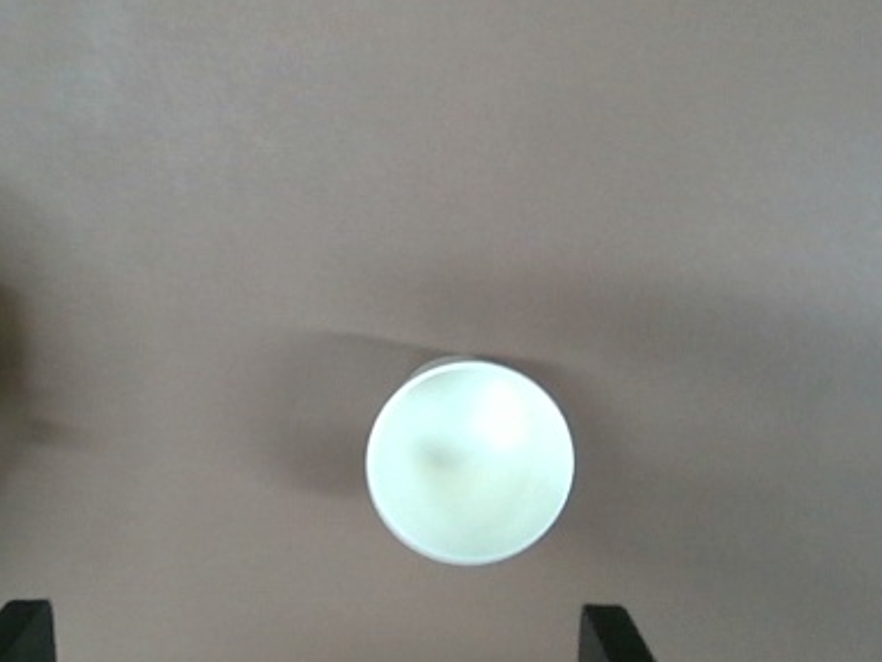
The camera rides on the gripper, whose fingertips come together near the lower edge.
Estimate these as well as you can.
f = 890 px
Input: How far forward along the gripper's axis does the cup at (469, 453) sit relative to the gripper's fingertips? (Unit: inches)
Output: 7.1 in
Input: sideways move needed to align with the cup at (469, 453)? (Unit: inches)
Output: Right by 1.9 in
